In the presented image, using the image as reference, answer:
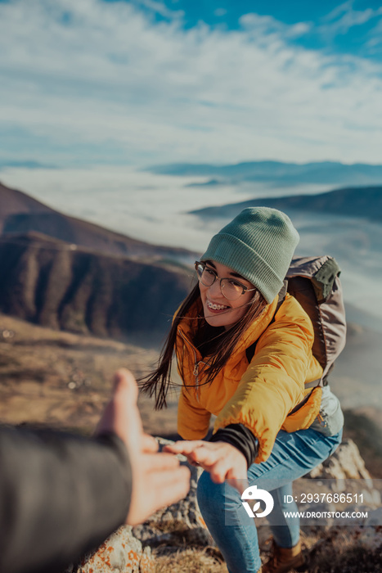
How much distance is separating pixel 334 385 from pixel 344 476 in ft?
185

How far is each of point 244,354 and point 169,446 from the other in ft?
4.17

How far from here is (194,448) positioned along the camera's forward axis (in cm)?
147

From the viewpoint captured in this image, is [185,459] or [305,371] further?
[185,459]

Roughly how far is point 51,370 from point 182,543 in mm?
62121

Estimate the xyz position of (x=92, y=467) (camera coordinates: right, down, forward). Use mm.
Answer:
(-287, 525, 1153)

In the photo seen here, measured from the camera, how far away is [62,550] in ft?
3.55

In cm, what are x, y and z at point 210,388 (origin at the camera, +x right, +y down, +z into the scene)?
(14, 71, 276)

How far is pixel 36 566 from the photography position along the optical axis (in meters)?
1.04

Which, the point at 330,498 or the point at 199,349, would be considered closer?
the point at 199,349

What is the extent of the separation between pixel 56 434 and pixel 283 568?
3.22 m

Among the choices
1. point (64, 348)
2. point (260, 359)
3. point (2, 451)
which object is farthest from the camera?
point (64, 348)

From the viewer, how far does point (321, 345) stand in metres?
2.80

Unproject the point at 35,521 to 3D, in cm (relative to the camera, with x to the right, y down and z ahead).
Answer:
(-40, 60, 102)

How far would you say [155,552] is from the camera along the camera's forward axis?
12.7ft

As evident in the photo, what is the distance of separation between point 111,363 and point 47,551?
69739 millimetres

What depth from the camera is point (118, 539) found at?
3.14 m

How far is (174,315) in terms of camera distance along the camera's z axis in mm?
2928

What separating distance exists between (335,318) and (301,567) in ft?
7.91

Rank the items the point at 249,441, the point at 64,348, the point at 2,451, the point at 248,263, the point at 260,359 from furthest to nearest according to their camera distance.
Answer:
the point at 64,348, the point at 248,263, the point at 260,359, the point at 249,441, the point at 2,451

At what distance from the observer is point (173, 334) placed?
290cm

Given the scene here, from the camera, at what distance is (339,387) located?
5800cm

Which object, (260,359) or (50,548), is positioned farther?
(260,359)
